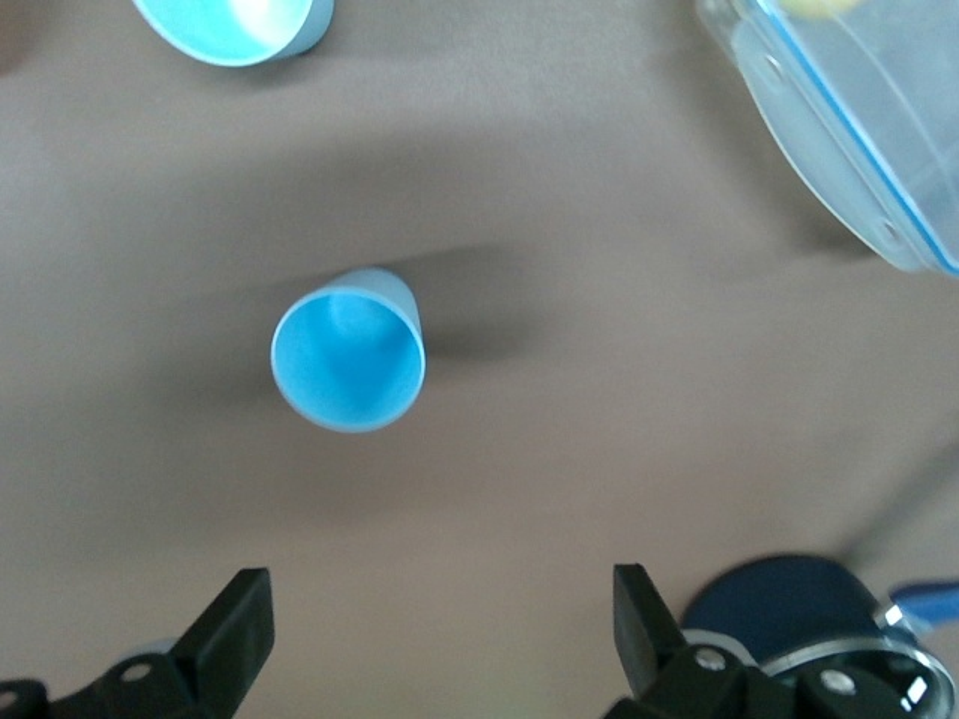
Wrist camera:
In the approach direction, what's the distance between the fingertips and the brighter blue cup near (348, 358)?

203 mm from the fingertips.

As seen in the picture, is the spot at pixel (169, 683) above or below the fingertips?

In the picture, the spot at pixel (169, 683) is below the fingertips.

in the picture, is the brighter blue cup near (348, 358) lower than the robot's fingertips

No.

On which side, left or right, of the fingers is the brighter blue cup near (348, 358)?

The brighter blue cup near (348, 358)? left.

